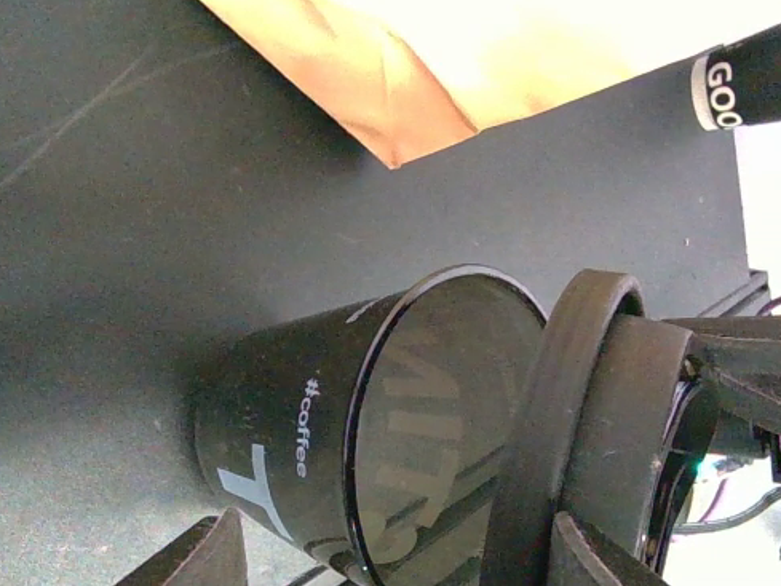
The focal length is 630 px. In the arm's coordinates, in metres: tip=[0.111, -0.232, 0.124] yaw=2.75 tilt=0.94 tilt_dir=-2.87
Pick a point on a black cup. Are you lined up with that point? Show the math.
Black cup: pixel (353, 425)
Going straight down, the gripper lands at: (92, 469)
Error right in the picture ≈ 0.018 m
Error up in the picture ≈ 0.017 m
Picture right, in the arm's axes = (cos(yaw), sin(yaw)) = (cos(2.75), sin(2.75)) = (-0.924, 0.382)
Picture up, in the arm's axes = (-sin(yaw), cos(yaw)) = (-0.382, -0.924)
Move = error right * picture right + error up * picture up = 0.018 * (-0.924, 0.382) + 0.017 * (-0.382, -0.924) = (-0.023, -0.009) m
New position = tip + move = (0.111, -0.232) + (-0.023, -0.009) = (0.088, -0.241) m
Distance to move = sqrt((-0.023)^2 + (-0.009)^2) = 0.025 m
Lined up (within 0.02 m)? 0.025 >= 0.02, so no
